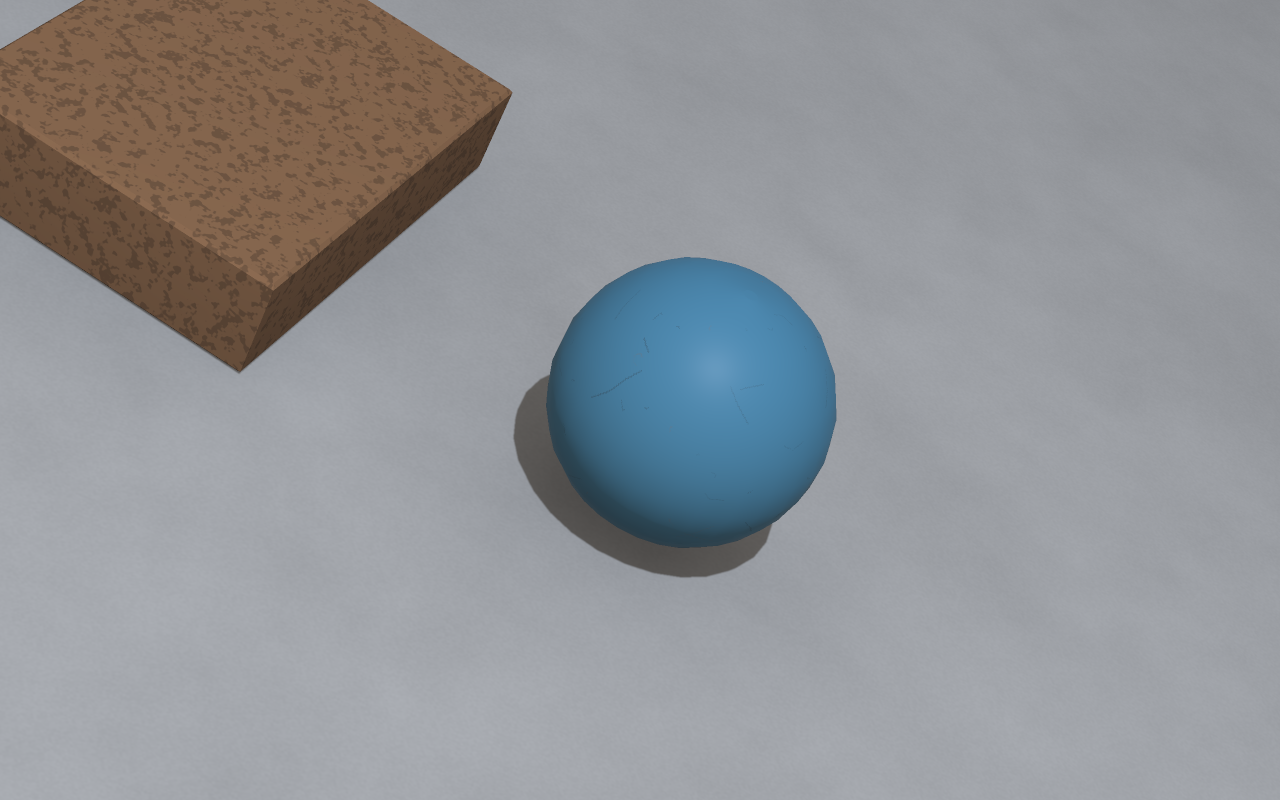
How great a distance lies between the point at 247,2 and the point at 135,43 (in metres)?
0.04

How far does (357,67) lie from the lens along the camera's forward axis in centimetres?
57.3

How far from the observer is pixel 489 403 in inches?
21.40

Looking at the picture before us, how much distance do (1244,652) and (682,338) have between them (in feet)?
0.55

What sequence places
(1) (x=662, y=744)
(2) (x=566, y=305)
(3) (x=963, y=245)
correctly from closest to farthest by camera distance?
(1) (x=662, y=744)
(2) (x=566, y=305)
(3) (x=963, y=245)

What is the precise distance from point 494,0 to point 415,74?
88mm

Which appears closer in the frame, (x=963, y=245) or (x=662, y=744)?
(x=662, y=744)

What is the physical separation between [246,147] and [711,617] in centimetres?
13.2

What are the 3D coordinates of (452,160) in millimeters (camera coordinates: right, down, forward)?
(-41, -52, 577)

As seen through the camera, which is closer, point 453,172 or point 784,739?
point 784,739

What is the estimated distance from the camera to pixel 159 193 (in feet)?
1.68

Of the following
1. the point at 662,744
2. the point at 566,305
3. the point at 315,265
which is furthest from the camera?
the point at 566,305

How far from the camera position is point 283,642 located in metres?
0.47

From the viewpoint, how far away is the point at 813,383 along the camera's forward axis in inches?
19.89

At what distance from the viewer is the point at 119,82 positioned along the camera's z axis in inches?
21.06

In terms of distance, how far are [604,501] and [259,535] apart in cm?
6.6

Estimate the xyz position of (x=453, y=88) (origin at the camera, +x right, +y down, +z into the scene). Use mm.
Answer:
(-41, -68, 582)

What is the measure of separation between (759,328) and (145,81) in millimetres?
138

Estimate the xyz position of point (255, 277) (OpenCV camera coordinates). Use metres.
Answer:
(-0.073, -0.023, 0.507)

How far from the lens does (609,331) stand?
0.50 m

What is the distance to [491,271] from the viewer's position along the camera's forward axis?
0.58m

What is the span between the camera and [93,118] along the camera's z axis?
52.3cm

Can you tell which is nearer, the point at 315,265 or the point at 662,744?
the point at 662,744
